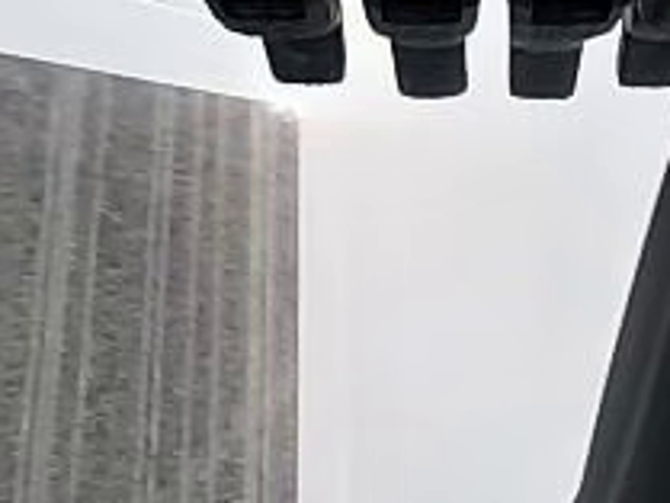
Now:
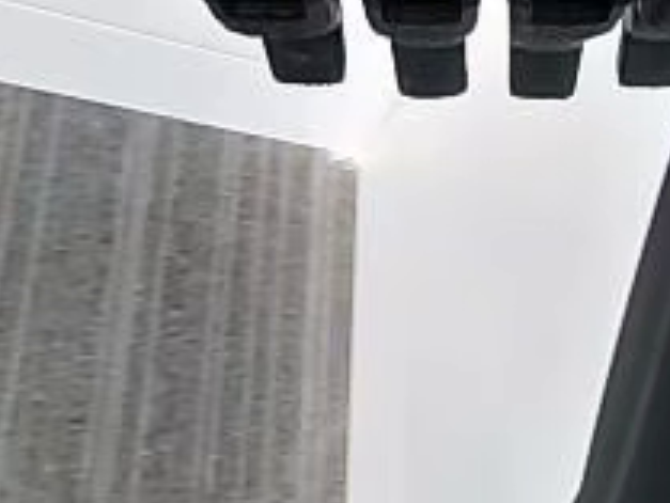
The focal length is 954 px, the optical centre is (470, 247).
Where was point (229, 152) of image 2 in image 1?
[161, 105]
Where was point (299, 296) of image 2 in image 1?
[242, 250]
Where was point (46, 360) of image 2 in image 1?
out of view
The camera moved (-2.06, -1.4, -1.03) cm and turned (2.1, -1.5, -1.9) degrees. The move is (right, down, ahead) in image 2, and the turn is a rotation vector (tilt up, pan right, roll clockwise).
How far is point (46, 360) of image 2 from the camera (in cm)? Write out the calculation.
Match in image 1: out of view, so can't triangulate
Depth: about 59.7 cm
